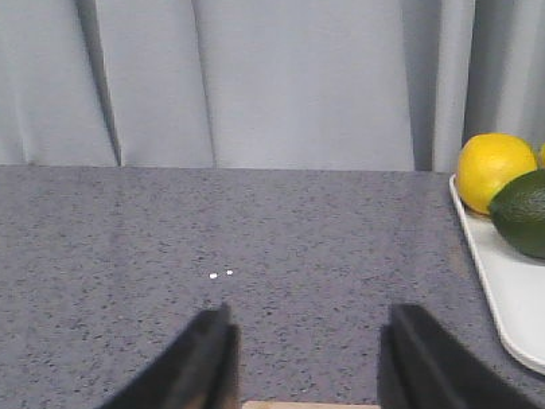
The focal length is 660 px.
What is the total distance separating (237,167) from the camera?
2.060 feet

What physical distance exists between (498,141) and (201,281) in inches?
10.25

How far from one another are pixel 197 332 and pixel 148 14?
1.597ft

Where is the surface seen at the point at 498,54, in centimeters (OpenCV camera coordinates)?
(20.7, -13.8, 59.5)

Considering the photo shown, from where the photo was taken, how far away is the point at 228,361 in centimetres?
10.9

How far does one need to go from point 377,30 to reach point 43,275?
329 millimetres

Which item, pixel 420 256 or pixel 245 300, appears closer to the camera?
pixel 245 300

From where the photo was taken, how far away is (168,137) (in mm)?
610

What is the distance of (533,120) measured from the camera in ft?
2.047

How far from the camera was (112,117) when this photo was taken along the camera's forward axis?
611 mm

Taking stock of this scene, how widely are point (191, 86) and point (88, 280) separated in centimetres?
20.3

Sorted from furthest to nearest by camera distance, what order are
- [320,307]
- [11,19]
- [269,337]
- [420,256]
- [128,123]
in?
[128,123]
[11,19]
[420,256]
[320,307]
[269,337]

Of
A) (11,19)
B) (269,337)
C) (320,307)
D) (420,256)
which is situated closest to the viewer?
(269,337)

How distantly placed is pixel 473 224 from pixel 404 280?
0.331ft

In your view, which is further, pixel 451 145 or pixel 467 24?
pixel 451 145

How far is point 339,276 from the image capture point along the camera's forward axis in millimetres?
466

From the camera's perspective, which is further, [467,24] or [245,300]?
[467,24]

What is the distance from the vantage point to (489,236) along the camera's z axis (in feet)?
1.659

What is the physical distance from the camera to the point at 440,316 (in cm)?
42.2

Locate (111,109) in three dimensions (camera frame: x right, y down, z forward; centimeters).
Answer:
(-14.6, -8.6, 60.7)

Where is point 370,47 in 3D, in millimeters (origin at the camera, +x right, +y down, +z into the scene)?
(85, -136, 566)

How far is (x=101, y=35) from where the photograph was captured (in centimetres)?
55.9

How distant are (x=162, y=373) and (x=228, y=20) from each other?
50.1 centimetres
